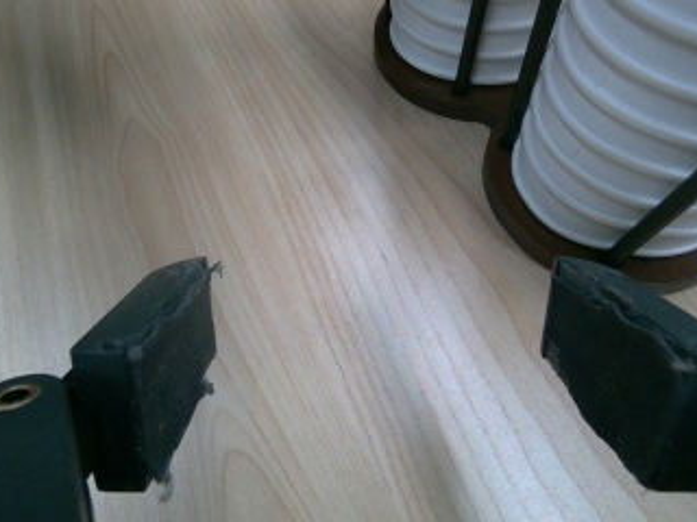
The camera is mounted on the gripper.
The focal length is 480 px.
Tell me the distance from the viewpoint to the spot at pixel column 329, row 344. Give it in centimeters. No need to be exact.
~18 cm
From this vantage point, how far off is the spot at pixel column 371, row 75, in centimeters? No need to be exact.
~25 cm
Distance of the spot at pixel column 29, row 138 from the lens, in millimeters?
~238 mm
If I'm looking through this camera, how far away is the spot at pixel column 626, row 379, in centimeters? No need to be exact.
~8 cm
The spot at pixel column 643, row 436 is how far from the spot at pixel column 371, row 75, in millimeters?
~216 mm
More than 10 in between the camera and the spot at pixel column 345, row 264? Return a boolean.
False
